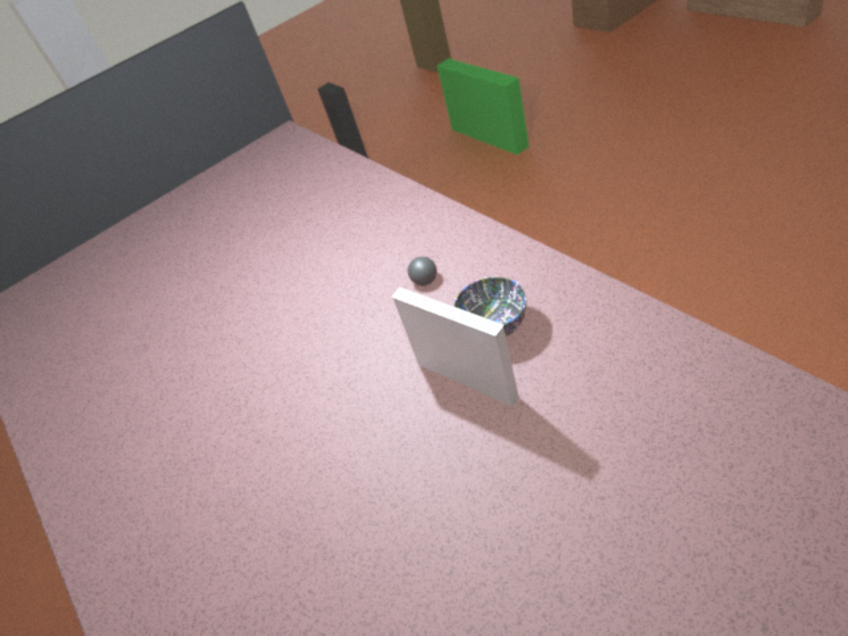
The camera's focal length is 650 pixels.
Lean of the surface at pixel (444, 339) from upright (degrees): 0
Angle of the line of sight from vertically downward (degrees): 47
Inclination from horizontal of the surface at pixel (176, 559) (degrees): 0
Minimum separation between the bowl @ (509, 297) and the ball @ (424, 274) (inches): 4.2
